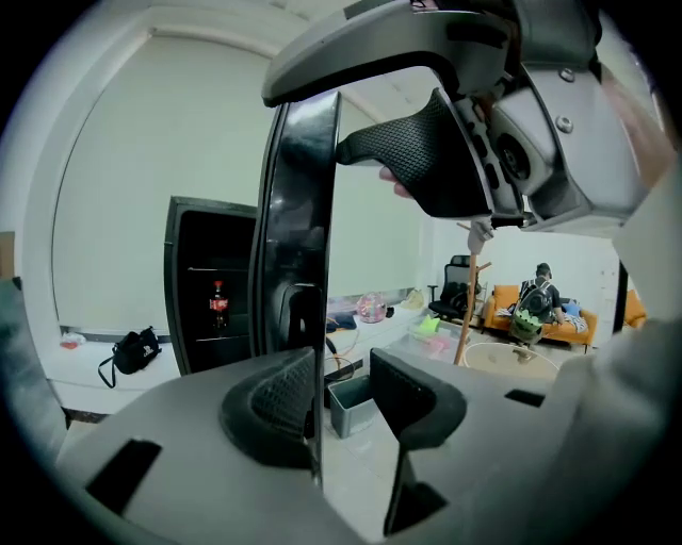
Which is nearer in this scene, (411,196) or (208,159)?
(411,196)

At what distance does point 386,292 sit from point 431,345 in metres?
0.727

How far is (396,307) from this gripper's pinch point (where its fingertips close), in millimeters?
1922

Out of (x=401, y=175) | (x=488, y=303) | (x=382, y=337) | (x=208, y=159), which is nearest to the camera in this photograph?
(x=401, y=175)

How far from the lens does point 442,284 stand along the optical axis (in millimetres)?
2305

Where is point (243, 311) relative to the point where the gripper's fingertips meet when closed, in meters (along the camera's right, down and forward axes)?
(-0.447, 0.131, 0.522)

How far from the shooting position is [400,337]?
1492 mm

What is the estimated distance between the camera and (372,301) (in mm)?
1371

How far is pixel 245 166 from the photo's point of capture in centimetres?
76.5

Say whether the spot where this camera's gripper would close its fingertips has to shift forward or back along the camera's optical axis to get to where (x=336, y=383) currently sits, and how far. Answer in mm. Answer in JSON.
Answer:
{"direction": "forward", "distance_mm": 607}

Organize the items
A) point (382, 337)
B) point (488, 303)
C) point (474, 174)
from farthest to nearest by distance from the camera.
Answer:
point (488, 303) → point (382, 337) → point (474, 174)

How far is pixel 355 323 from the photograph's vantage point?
4.067 feet

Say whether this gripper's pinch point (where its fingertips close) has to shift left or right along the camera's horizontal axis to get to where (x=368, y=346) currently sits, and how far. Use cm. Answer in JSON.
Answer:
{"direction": "right", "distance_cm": 19.1}

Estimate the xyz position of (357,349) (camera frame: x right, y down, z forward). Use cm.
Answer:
(10.7, 61.3, 115.4)

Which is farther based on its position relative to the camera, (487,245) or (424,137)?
(487,245)

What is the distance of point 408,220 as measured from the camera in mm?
1978

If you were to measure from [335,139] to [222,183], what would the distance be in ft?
3.105

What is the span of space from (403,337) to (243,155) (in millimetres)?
1981

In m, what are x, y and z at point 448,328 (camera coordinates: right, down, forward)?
(1.264, 0.712, 1.689)

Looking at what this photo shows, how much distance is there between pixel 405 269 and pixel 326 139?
207.0 centimetres

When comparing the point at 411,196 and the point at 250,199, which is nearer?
the point at 411,196

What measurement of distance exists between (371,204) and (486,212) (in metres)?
1.525

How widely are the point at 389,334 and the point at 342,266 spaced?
753 millimetres

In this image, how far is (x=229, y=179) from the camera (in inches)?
28.47

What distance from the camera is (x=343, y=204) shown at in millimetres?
1266

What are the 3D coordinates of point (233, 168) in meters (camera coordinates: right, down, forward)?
(-0.624, -0.577, 0.726)

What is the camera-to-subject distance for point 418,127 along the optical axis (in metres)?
0.100
